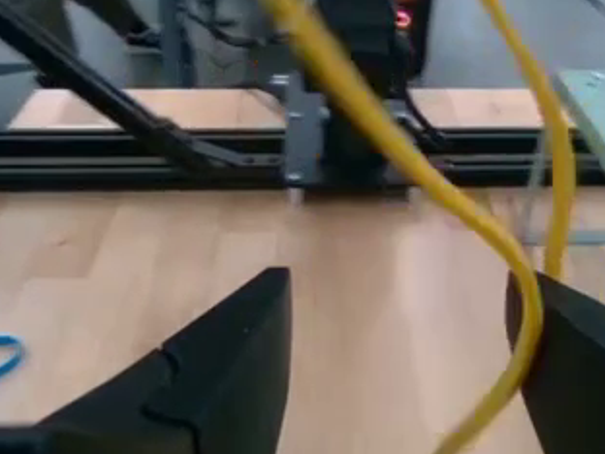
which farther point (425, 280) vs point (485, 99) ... point (485, 99)
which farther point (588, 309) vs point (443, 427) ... point (443, 427)
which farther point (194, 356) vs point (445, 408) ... point (445, 408)
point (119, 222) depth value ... 54.2 cm
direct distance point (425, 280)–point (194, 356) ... 42.4 cm
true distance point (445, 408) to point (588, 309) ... 33.0 cm
